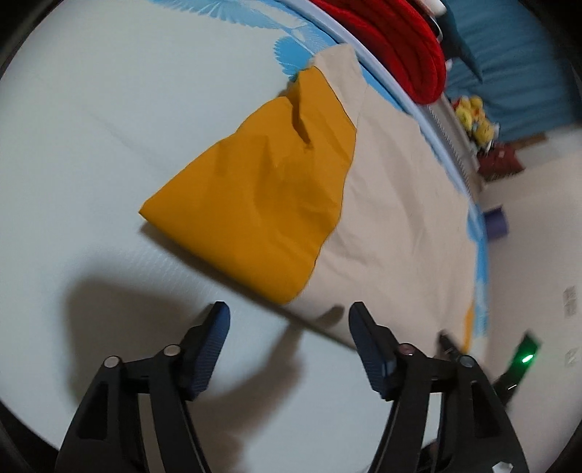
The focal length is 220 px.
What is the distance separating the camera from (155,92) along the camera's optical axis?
0.13 m

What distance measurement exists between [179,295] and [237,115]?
0.16m

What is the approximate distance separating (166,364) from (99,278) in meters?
0.08

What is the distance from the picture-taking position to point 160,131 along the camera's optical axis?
5.21 inches

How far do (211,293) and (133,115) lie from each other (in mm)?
150

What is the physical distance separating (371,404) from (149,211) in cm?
27.1

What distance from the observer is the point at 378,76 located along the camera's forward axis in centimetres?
44.3

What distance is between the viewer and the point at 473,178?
1136 mm

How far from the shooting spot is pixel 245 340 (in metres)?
0.14

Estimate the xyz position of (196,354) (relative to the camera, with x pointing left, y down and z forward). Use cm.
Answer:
(3.4, 3.9, 7.0)

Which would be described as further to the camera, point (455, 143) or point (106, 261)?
point (455, 143)

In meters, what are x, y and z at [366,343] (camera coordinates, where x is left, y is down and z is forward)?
(-0.034, 0.043, 0.089)

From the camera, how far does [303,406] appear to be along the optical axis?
0.15 meters

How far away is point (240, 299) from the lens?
0.468 feet

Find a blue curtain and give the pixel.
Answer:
(509, 65)

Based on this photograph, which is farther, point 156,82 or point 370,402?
point 370,402

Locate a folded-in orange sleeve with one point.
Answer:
(262, 196)

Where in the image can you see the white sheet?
(91, 127)

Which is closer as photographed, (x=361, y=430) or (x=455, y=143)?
(x=361, y=430)

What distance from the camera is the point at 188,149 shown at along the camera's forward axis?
0.469ft
